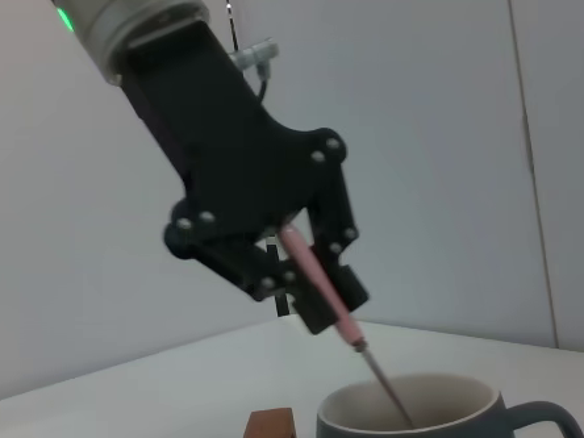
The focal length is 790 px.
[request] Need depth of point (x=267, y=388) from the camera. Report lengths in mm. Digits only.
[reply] 725
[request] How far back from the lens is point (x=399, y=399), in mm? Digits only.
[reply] 383
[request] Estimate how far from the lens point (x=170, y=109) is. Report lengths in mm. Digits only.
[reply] 349
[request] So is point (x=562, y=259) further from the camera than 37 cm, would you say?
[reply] Yes
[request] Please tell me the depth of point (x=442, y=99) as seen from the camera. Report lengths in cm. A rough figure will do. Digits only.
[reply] 78
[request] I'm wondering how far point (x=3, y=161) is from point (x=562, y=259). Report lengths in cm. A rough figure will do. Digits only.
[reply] 58
